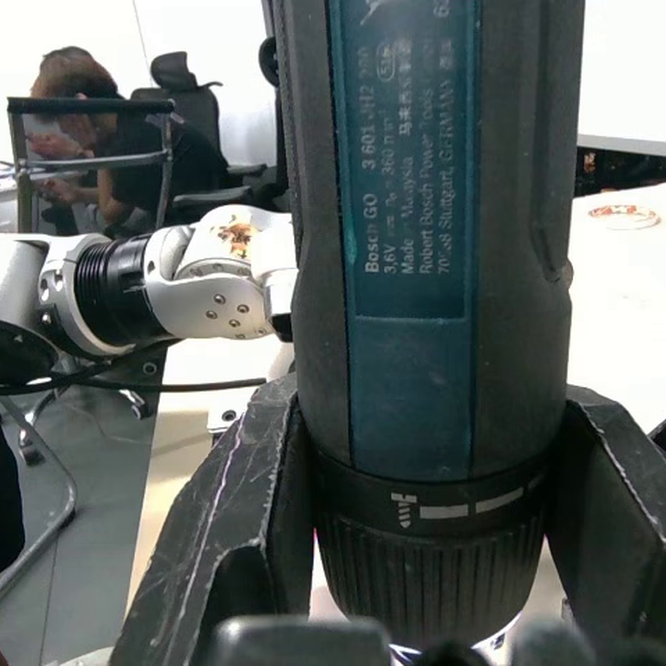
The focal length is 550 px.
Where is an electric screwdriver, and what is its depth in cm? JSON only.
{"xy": [432, 121], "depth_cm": 5.7}
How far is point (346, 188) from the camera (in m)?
0.060
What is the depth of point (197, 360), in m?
0.439
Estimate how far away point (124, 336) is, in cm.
28.2
